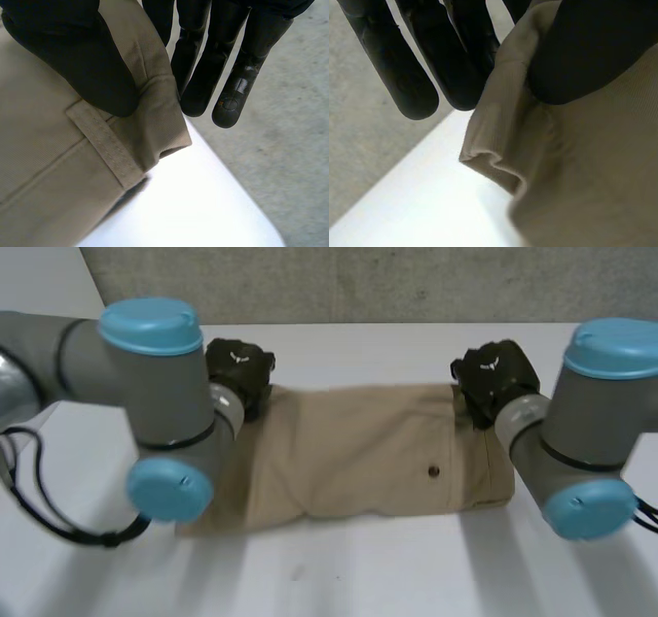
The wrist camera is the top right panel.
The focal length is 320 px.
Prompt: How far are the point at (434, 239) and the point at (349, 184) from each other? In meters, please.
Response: ~0.271 m

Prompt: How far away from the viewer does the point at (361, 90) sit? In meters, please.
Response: It's about 0.556 m away.

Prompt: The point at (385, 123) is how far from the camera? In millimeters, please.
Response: About 585 mm.

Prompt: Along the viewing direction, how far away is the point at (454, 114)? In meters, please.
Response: Somewhere near 0.607 m.

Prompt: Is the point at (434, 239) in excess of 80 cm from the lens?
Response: no

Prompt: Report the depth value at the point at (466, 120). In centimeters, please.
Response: About 55.5 cm from the camera.

